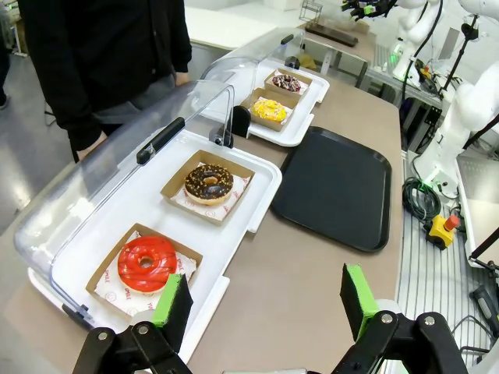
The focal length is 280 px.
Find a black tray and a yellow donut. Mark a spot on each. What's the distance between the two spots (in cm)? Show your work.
Black tray: pixel (335, 190), depth: about 61.7 cm
Yellow donut: pixel (267, 109), depth: about 72.7 cm
Gap in the image plane: about 25.9 cm
Depth gap = 72.7 - 61.7 = 11.0 cm
Straight-line distance = sqrt(gap in the image plane^2 + depth gap^2) = sqrt(25.9^2 + 11.0^2) = 28.1 cm
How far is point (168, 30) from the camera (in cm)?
63.3
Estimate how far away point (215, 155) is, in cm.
58.2
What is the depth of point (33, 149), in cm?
164.5
